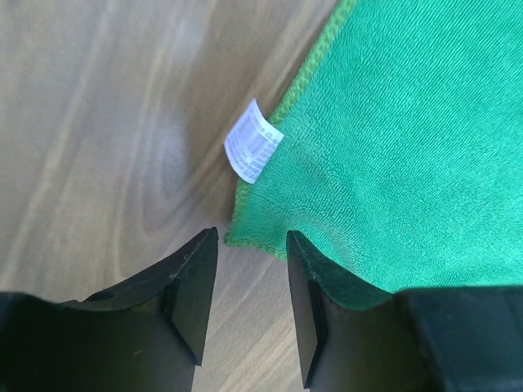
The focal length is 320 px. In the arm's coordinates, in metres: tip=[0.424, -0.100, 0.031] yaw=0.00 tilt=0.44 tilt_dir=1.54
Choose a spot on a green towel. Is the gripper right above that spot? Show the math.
Green towel: at (392, 147)
Spot straight below the gripper: (251, 224)
Gap right in the image ≈ 0.064 m
Gap up in the image ≈ 0.039 m
Image right, in the arm's axes = (cos(yaw), sin(yaw)) = (cos(0.00), sin(0.00)) = (1.000, 0.000)
Image up, in the arm's axes = (-sin(yaw), cos(yaw)) = (0.000, 1.000)
Move = gap right * image right + gap up * image up = 0.064 * (1.000, 0.000) + 0.039 * (0.000, 1.000) = (0.064, 0.039) m
Target = tip + move = (0.424, -0.100) + (0.064, 0.039) = (0.488, -0.061) m
Length of the move = sqrt(0.064^2 + 0.039^2) = 0.075 m
Lined up (within 0.02 m)? 0.075 >= 0.02, so no
